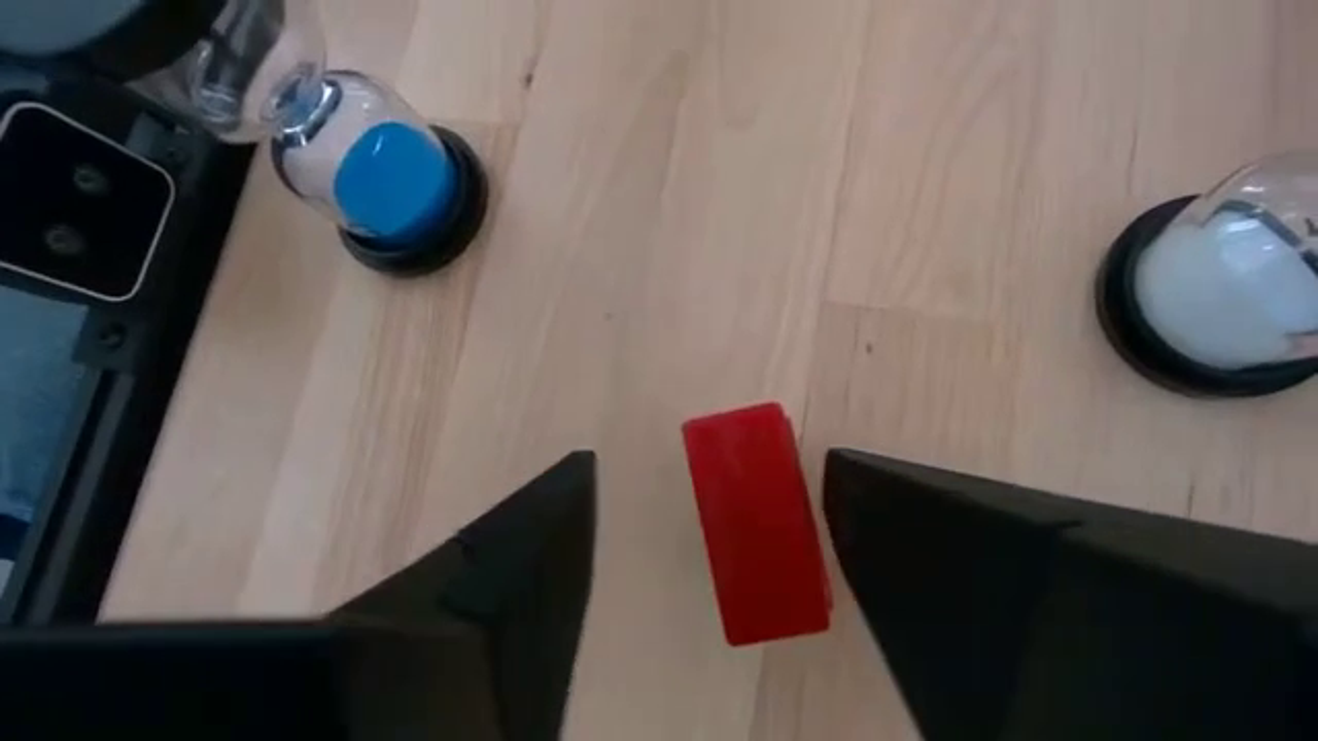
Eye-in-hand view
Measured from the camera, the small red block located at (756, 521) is 0.10 meters away.
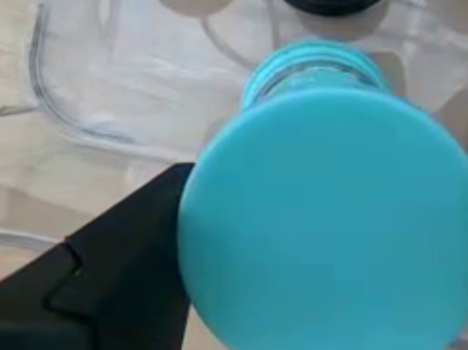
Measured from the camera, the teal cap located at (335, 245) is 0.08 meters away.
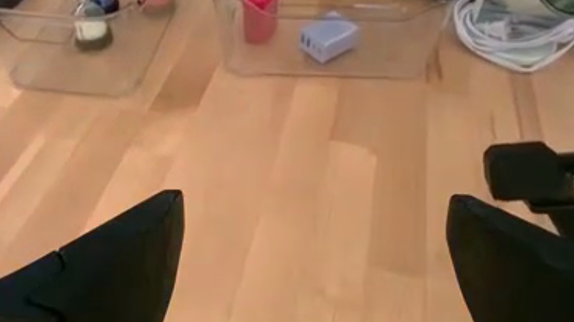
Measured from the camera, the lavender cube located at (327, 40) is 0.52 meters away.
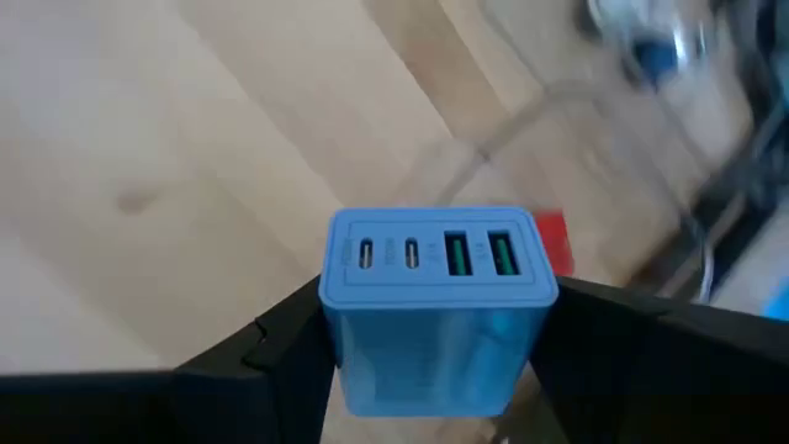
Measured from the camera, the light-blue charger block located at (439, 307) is 0.07 meters away.
